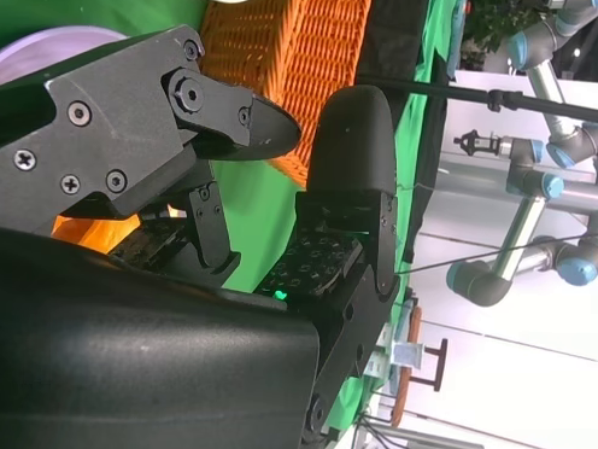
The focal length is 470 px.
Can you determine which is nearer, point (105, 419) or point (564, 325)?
point (105, 419)

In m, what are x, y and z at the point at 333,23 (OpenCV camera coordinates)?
(0.037, -0.217, 0.500)

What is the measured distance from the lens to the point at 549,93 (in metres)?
1.561

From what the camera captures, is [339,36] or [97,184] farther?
[339,36]

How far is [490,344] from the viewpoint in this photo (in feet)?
6.364

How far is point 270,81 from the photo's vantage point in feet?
0.995

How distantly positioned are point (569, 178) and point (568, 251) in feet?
0.922

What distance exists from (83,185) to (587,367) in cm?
217.2

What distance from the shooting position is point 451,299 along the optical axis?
1.996m

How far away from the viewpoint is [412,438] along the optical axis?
136.8 cm

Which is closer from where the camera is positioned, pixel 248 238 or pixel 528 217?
pixel 248 238

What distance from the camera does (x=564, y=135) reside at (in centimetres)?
158.9

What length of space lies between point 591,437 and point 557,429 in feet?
0.398

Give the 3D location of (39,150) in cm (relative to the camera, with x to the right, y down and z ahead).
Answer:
(-4.6, -1.3, 8.5)

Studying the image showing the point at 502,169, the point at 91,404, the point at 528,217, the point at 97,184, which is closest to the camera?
the point at 91,404

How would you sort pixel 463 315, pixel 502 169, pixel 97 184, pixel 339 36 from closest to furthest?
pixel 97 184
pixel 339 36
pixel 502 169
pixel 463 315

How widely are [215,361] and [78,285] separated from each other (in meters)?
0.025

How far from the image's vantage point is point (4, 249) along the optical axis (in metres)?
0.068

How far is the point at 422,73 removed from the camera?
0.995 metres

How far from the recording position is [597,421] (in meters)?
1.739

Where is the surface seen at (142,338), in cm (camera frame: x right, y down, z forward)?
(-2.3, 1.7, 7.0)

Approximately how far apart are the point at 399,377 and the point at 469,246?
3.771ft

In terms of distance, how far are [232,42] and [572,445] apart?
6.651ft
